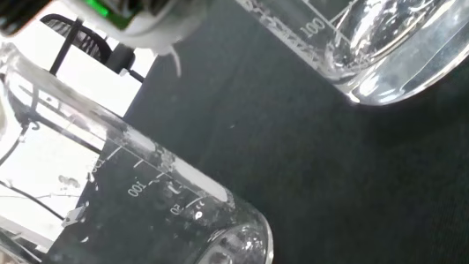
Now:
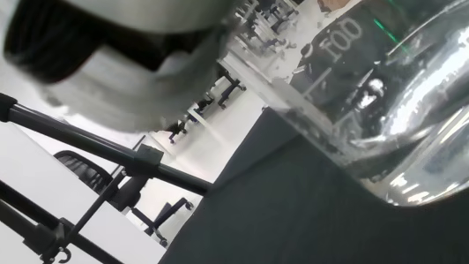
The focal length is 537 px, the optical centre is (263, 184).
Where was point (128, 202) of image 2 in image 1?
[123, 64]
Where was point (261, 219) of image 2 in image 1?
[228, 27]
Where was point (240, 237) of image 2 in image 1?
[208, 50]
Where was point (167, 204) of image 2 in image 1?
hidden
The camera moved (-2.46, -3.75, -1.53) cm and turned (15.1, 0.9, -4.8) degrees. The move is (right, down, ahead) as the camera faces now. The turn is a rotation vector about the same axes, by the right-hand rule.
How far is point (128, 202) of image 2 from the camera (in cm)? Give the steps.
In image 1: (123, 64)
Lens distortion: small
Corrected for the turn = (123, 64) rotated by (-15.1, -0.9, 4.8) degrees = (122, 196)
Disparity in x = 122 - 128 = -6 px, too small to triangulate
Depth: about 342.8 cm
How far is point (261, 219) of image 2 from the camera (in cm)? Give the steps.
In image 1: (228, 27)
Lens distortion: small
Corrected for the turn = (228, 27) rotated by (-15.1, -0.9, 4.8) degrees = (228, 170)
Disparity in y = 170 - 219 = -49 px
Pixels from centre = 170 - 184 = -14 px
Depth = (focal length * move down - pixels from centre * move ahead) / disparity = (537 * (-3.75) - (-14) * (-1.53)) / (-49) = (-2013.75 - 21.42) / (-49) = -2035.17 / (-49) = 41.5 cm
